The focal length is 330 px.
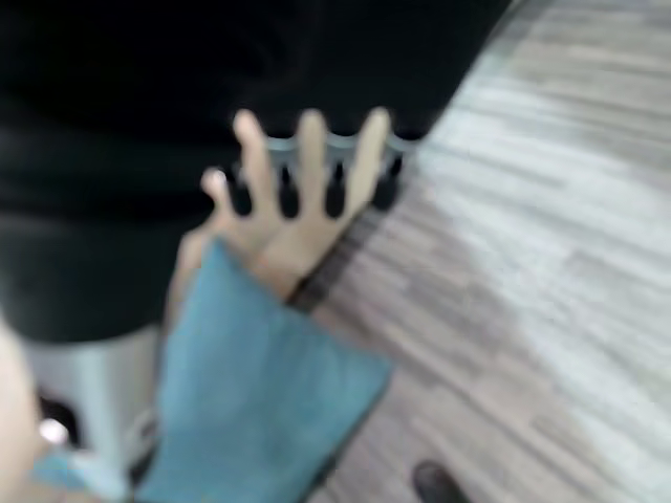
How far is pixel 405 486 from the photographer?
575 millimetres

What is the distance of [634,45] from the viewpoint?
0.790 meters

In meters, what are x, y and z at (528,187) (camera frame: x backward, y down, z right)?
(-0.745, -0.181, 0.469)

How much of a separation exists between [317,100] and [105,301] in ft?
0.271

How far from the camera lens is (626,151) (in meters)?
0.687

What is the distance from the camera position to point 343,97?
0.245ft

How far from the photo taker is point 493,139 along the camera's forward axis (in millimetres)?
846

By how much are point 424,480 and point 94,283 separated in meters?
0.614

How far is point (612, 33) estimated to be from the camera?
0.837 metres

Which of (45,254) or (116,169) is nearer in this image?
(116,169)

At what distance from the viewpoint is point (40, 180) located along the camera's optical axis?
7.0 cm

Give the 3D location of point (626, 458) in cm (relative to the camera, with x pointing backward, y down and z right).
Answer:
(-47.4, 27.8, 44.6)

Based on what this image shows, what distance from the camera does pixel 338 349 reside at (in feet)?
2.179

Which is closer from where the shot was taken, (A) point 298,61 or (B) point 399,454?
(A) point 298,61

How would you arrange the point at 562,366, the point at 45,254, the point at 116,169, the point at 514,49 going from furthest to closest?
the point at 514,49
the point at 562,366
the point at 45,254
the point at 116,169

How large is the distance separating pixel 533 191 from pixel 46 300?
2.831 ft

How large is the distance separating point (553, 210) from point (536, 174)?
105mm

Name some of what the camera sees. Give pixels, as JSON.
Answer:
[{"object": "blue cushion", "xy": [242, 389]}]
